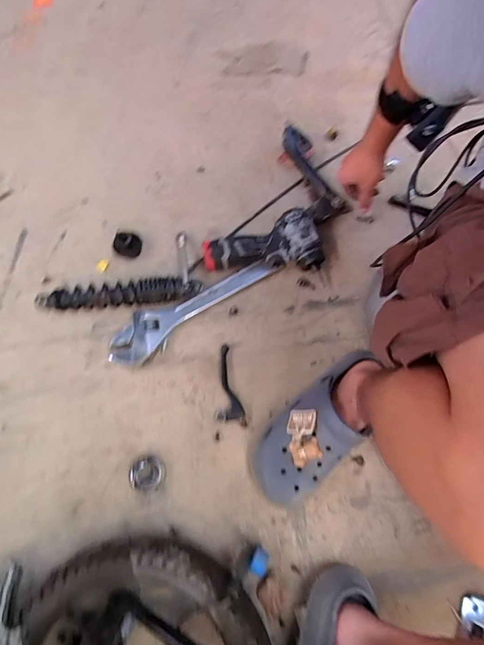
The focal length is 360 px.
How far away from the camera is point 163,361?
615 millimetres

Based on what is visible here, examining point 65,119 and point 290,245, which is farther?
point 65,119

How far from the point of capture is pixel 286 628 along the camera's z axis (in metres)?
0.476

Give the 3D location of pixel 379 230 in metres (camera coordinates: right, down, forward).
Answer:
(0.257, -0.170, 0.682)

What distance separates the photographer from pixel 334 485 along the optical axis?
541 mm

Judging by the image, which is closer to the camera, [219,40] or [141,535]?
[141,535]

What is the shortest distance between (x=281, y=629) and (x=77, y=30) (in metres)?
1.306

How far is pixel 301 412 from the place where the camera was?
51.5 cm

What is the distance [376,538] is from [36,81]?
117.1 centimetres

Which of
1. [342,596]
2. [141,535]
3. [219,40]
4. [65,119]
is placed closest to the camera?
[342,596]

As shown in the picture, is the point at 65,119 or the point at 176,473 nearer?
the point at 176,473

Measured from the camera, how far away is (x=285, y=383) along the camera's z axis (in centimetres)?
59.1

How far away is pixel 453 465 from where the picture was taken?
19.5cm

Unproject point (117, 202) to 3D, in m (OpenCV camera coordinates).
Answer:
(-0.236, -0.229, 0.714)

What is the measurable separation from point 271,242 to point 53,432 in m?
0.478

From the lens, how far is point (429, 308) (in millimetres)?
287

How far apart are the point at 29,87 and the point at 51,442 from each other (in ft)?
2.661

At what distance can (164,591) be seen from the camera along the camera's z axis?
1.610 ft

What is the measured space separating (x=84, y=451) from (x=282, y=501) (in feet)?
1.046

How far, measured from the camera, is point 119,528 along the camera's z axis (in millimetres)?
530

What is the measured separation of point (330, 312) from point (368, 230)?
7.11 inches

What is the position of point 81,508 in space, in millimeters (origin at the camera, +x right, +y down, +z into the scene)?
(-243, 283, 543)

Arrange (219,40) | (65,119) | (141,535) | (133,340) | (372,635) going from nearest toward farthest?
(372,635)
(141,535)
(133,340)
(65,119)
(219,40)
